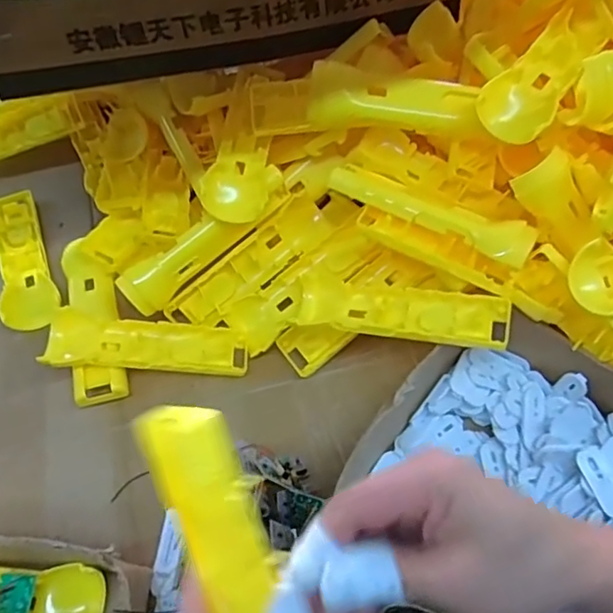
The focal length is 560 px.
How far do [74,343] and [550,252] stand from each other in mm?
376

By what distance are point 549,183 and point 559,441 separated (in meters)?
0.188

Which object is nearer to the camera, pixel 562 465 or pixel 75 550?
pixel 75 550

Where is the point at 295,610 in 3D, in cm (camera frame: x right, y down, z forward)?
(-0.4, 12.0, 22.0)

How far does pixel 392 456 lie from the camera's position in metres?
0.428

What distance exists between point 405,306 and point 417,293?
0.015m

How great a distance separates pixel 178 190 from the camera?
0.527 metres

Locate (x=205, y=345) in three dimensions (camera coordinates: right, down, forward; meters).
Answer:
(-0.087, 0.034, 0.477)

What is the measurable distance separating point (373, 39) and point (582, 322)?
11.11 inches

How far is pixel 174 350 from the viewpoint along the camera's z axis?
1.542 feet

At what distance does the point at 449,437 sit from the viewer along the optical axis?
0.443 m

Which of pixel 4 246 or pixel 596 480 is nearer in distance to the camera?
pixel 596 480

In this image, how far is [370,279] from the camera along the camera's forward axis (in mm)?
482

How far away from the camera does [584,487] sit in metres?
0.394

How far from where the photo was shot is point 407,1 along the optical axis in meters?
0.470

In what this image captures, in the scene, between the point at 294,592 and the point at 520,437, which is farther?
the point at 520,437

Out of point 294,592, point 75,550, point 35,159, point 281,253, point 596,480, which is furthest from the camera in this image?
point 35,159

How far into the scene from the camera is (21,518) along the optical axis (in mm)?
416

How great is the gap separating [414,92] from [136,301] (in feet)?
0.900

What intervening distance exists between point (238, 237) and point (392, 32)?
22.5 cm

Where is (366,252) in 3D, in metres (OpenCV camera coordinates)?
(0.053, -0.047, 0.490)

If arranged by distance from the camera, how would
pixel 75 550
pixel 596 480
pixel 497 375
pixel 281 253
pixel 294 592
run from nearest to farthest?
pixel 294 592 → pixel 75 550 → pixel 596 480 → pixel 497 375 → pixel 281 253

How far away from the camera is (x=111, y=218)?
514mm
